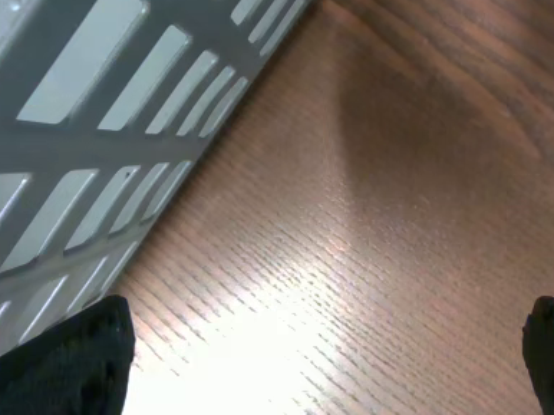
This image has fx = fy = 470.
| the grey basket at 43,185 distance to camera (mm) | 112 |
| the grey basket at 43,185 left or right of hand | left |
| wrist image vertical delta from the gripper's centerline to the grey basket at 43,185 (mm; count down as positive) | -17 |
